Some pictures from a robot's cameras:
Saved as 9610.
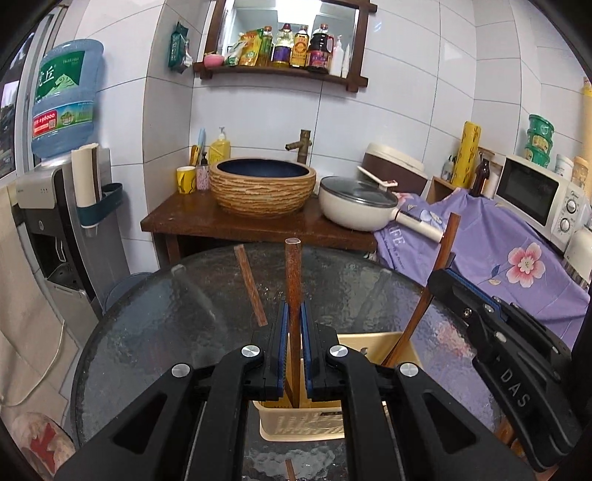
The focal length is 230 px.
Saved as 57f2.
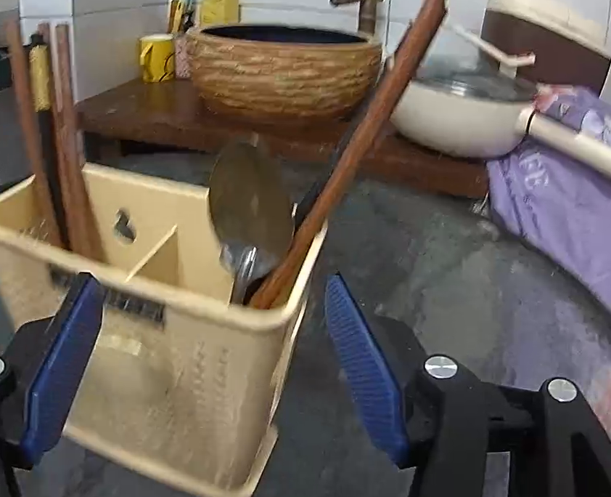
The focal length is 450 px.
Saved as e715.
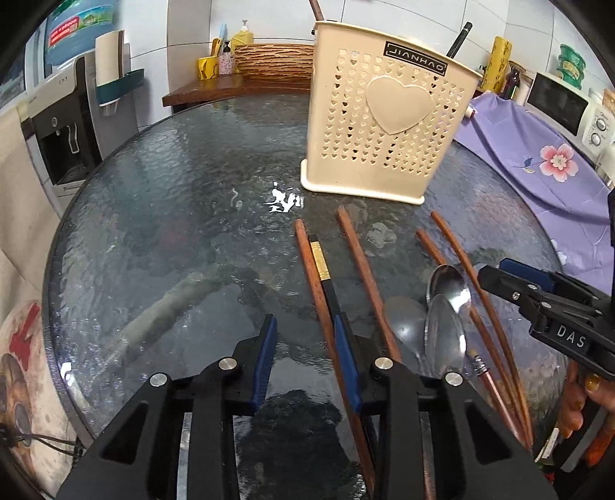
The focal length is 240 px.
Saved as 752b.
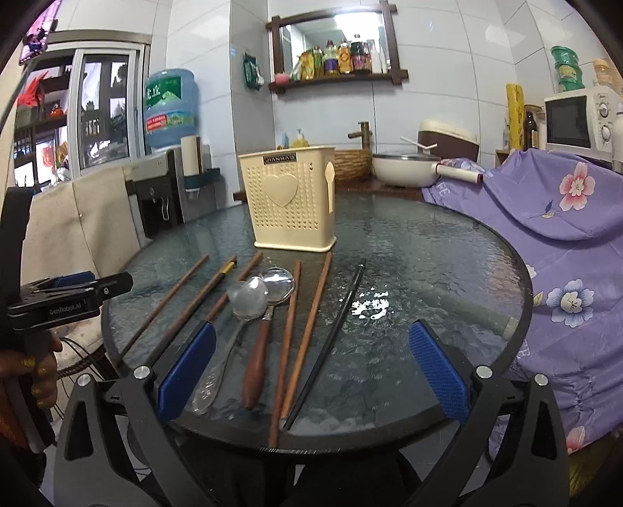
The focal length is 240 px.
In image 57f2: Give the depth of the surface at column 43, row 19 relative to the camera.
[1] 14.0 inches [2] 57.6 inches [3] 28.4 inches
3

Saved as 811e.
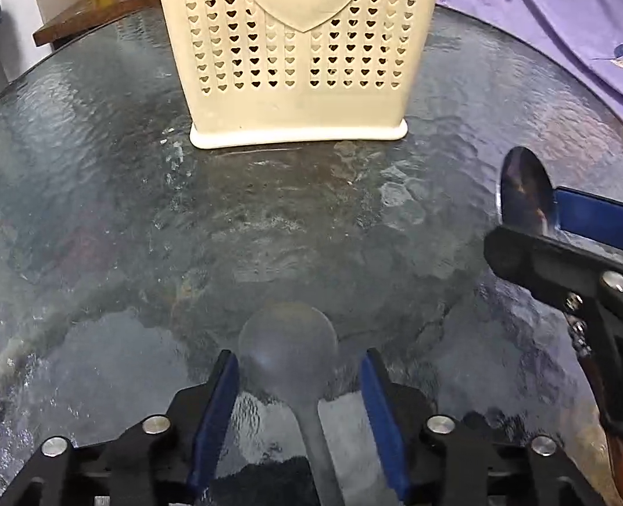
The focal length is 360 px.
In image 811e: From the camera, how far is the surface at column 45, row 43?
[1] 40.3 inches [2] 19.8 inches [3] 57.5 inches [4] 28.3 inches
2

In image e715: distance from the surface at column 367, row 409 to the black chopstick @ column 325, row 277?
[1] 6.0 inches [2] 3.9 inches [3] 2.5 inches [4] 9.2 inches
2

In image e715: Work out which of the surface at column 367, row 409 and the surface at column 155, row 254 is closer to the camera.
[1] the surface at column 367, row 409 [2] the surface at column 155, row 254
1

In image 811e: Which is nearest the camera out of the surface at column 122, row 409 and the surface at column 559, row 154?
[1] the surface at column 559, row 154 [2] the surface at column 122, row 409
2

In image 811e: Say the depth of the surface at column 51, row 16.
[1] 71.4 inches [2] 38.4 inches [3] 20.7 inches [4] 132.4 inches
3

